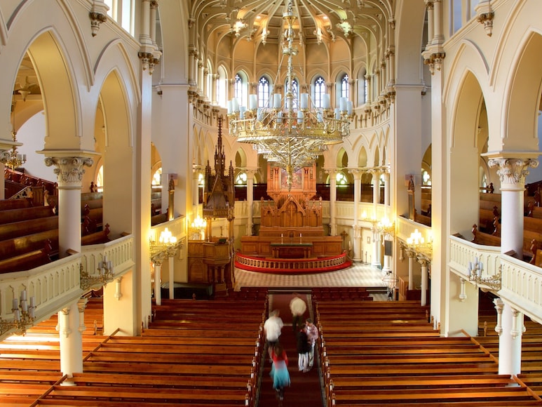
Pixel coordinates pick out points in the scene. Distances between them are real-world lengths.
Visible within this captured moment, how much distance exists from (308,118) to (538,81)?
5761 millimetres

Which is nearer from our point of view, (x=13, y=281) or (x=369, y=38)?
(x=13, y=281)

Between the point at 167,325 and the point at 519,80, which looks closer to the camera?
the point at 519,80

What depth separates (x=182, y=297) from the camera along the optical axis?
20.9 m

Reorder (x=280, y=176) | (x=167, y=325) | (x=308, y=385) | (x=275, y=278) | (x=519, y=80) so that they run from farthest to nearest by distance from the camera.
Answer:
(x=280, y=176)
(x=275, y=278)
(x=167, y=325)
(x=308, y=385)
(x=519, y=80)

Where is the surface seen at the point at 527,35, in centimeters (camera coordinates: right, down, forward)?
(511, -334, 929)

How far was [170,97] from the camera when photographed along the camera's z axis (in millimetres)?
20858

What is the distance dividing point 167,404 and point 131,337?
16.7 ft

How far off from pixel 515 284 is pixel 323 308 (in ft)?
27.4

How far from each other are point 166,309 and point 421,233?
9458 mm

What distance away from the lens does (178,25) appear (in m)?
20.4

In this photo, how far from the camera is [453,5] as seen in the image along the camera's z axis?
13.8 m

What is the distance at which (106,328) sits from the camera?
14.8 metres

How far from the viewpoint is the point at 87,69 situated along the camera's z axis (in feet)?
37.5

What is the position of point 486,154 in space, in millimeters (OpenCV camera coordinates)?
(5033, -1155, 10964)

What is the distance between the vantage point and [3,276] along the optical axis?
831 centimetres

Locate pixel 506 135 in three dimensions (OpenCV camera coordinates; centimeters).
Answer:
(521, -150, 1035)

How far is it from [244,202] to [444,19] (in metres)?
19.1

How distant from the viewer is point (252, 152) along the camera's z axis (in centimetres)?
3124

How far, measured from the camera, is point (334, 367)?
11171 mm

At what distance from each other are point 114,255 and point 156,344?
104 inches

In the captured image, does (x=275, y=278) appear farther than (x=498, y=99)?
Yes

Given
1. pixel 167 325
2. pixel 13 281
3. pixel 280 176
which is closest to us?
pixel 13 281
